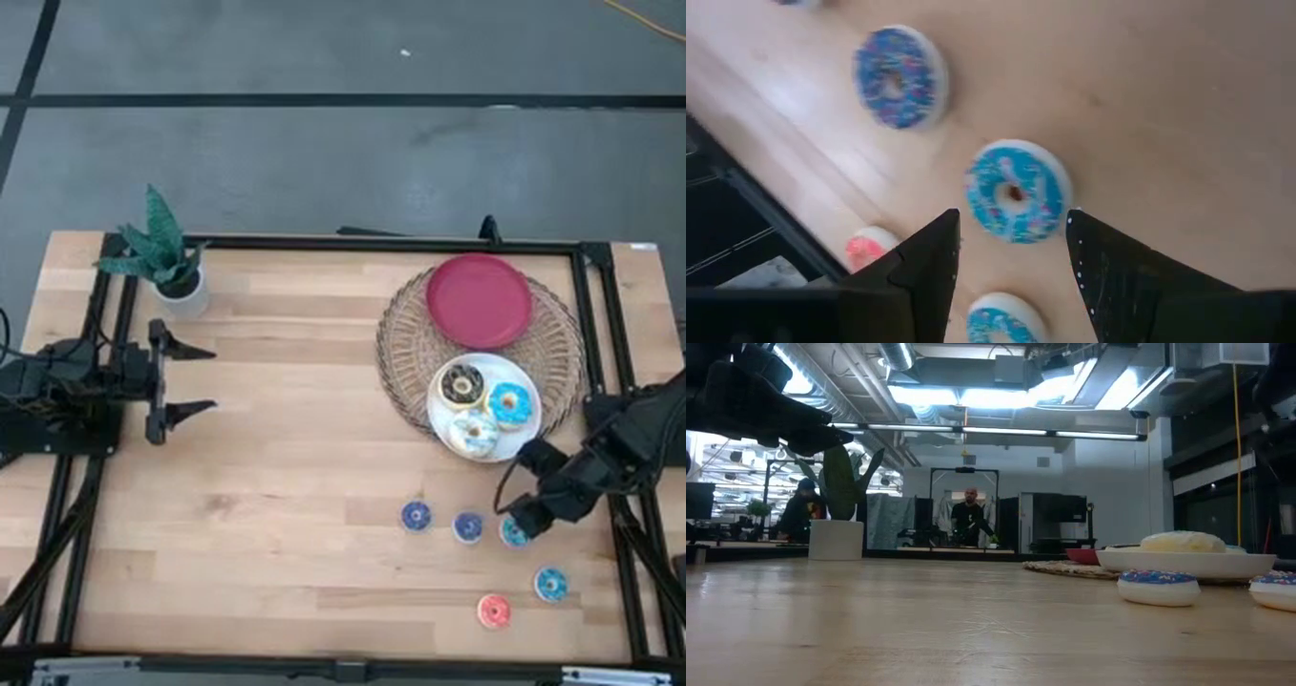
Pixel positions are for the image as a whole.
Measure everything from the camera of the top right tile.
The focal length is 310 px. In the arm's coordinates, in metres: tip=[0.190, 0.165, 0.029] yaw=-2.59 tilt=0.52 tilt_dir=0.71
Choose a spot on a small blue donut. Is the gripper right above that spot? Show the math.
Small blue donut: pixel (1016, 191)
Spot straight below the gripper: (1040, 198)
Gap right in the image ≈ -0.013 m
Gap up in the image ≈ -0.002 m
Image right, in the arm's axes = (cos(yaw), sin(yaw)) = (cos(-2.59), sin(-2.59)) = (-0.852, -0.524)
Image up, in the arm's axes = (-sin(yaw), cos(yaw)) = (0.524, -0.852)
Move = gap right · image right + gap up · image up = -0.013 · (-0.852, -0.524) + (-0.002) · (0.524, -0.852) = (0.010, 0.009) m
Target = tip + move = (0.190, 0.165) + (0.010, 0.009) = (0.200, 0.174) m
Length of the move = √(0.010² + 0.009²) = 0.013 m
Lined up (within 0.02 m)? 0.013 < 0.02, so yes
